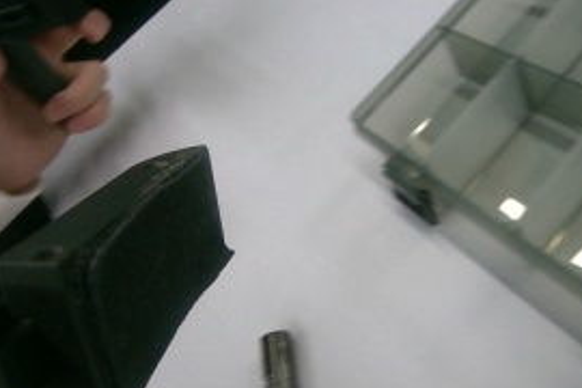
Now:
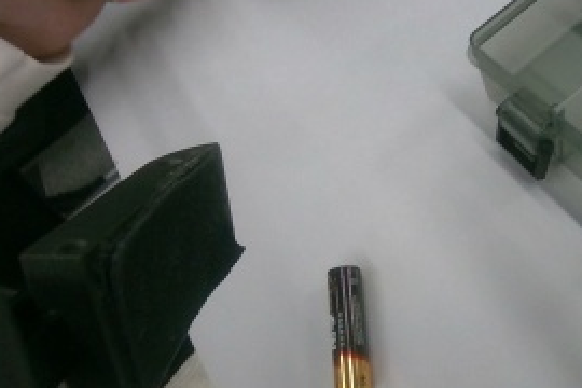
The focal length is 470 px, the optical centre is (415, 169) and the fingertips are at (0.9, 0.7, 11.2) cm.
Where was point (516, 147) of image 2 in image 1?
[408, 201]
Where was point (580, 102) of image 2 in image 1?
[444, 154]
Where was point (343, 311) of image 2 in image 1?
[273, 374]
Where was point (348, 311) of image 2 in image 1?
[277, 373]
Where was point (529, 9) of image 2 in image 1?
[404, 83]
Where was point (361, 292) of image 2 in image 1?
[289, 352]
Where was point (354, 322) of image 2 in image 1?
[284, 381]
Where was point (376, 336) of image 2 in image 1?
out of view
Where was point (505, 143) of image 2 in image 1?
[403, 199]
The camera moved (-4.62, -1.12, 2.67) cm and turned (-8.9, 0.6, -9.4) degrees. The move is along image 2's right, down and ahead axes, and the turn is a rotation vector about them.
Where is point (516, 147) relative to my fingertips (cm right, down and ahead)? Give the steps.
Match in image 1: (408, 201)
Lens distortion: small
Corrected for the turn = (408, 201) rotated by (8.9, -0.6, 9.4) degrees = (404, 126)
Parallax in x = 404 - 516 = -112 px
Pixels from centre = 404 - 415 = -11 px
Depth = (focal length * move right - pixels from centre * move ahead) / parallax = (470 * (-4.62) - (-11) * 2.67) / (-112) = (-2171.4 - (-29.37)) / (-112) = -2142.03 / (-112) = 19.1 cm
Right of the camera = (x - centre x) * depth / focal length = (516 - 415) * 19.1 / 470 = 4.1 cm
Down from the camera = (y - centre y) * depth / focal length = (147 - 169) * 19.1 / 470 = -0.9 cm
Offset = (right, down, depth) - fingertips = (4.1, -0.9, 19.1) - (0.9, 0.7, 11.2) = (3.2, -1.6, 7.9) cm
Between the fingers? no
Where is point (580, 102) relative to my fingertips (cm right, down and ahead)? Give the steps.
Match in image 1: (444, 154)
Lens distortion: small
Corrected for the turn = (444, 154) rotated by (8.9, -0.6, 9.4) degrees = (448, 85)
Parallax in x = 448 - 580 = -132 px
Pixels from centre = 448 - 415 = 33 px
Depth = (focal length * move right - pixels from centre * move ahead) / parallax = (470 * (-4.62) - 33 * 2.67) / (-132) = (-2171.4 - 88.11) / (-132) = -2259.51 / (-132) = 17.1 cm
Right of the camera = (x - centre x) * depth / focal length = (580 - 415) * 17.1 / 470 = 6.0 cm
Down from the camera = (y - centre y) * depth / focal length = (102 - 169) * 17.1 / 470 = -2.4 cm
Offset = (right, down, depth) - fingertips = (6.0, -2.4, 17.1) - (0.9, 0.7, 11.2) = (5.1, -3.1, 5.9) cm
Between the fingers? no
